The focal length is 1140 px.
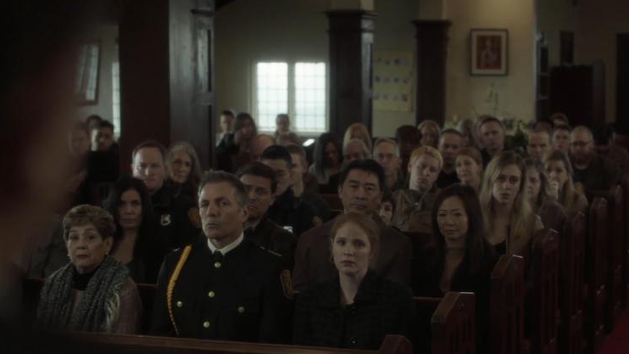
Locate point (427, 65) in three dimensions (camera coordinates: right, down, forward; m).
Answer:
(1.58, -1.55, 15.95)

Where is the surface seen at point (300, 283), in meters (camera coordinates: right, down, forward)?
(-0.06, 0.44, 4.72)

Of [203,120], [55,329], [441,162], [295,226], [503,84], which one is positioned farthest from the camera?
[503,84]

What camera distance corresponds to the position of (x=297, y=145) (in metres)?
7.34

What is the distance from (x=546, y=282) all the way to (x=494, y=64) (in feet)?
36.0

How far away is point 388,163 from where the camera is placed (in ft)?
25.6

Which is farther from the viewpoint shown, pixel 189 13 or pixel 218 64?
pixel 218 64

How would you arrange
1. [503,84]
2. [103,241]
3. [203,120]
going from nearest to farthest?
[103,241]
[203,120]
[503,84]

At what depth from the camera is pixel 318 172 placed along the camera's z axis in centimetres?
881

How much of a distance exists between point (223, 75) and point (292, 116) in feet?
4.37

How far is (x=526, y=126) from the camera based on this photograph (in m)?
15.4

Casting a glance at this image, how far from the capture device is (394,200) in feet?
21.7

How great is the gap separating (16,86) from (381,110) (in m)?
17.9

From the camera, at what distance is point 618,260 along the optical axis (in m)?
7.84

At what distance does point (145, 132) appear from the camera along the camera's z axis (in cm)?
820

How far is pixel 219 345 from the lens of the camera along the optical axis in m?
2.75

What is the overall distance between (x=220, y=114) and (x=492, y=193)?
1327cm

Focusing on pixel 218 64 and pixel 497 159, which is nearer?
pixel 497 159

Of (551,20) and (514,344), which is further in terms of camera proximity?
(551,20)

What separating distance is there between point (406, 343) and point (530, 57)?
13566mm

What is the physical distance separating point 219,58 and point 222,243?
50.1 feet

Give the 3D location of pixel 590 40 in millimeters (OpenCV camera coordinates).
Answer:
(4940, -2444, 20409)

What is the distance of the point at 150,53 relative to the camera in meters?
7.80
